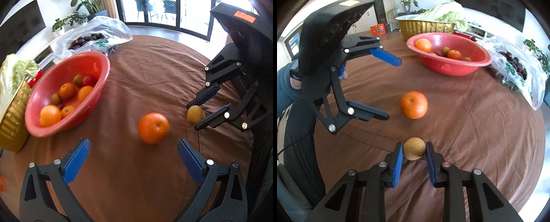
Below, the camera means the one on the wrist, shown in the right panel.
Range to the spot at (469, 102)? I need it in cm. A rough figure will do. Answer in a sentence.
The spot at (469, 102) is at a depth of 16 centimeters.
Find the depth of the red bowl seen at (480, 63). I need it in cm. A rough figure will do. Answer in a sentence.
The red bowl seen at (480, 63) sits 13 centimeters from the camera.
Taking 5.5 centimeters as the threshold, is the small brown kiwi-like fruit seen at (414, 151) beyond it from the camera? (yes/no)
yes
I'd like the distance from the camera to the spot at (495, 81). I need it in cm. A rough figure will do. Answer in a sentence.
Seen from the camera, the spot at (495, 81) lies at a depth of 19 centimeters.
